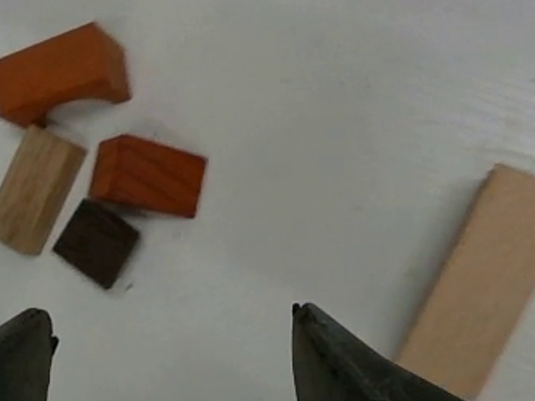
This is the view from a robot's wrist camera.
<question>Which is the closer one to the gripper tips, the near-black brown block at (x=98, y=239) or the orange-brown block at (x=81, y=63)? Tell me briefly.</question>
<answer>Closer one's the near-black brown block.</answer>
